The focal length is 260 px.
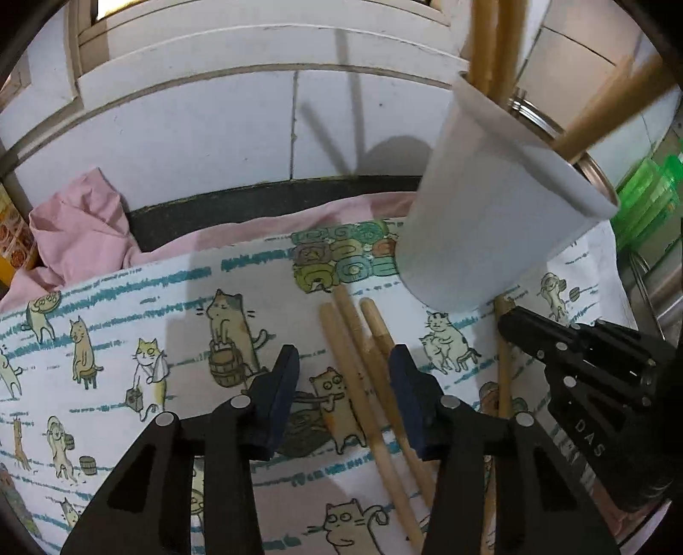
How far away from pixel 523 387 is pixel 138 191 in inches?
12.07

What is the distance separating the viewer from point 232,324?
0.13 metres

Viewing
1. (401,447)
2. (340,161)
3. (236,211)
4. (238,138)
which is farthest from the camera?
(340,161)

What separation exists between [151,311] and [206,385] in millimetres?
52

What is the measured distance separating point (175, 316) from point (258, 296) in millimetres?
49

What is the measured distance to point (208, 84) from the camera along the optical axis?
10.9cm

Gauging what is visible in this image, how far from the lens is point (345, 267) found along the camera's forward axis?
0.15 m

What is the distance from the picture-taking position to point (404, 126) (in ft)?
0.58

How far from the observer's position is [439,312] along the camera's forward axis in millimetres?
151

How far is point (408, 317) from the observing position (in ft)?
0.48

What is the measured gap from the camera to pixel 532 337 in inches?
4.63

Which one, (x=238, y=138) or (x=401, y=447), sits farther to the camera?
(x=238, y=138)

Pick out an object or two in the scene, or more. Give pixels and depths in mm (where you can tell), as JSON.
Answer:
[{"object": "cat-print cloth", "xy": [128, 333], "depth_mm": 109}, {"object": "green plastic container", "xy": [645, 192]}, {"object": "pale grey cup", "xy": [491, 204], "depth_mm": 78}, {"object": "white tiled wall", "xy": [214, 120], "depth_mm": 131}, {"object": "crumpled pink cloth", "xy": [81, 227]}]

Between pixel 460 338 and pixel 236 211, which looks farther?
pixel 236 211

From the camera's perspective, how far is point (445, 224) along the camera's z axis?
0.10m

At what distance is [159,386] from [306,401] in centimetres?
7.7

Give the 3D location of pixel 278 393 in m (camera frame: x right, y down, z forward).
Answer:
(-0.020, 0.035, 0.079)

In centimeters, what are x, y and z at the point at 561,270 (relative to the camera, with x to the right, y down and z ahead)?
(19.5, -1.3, 16.9)
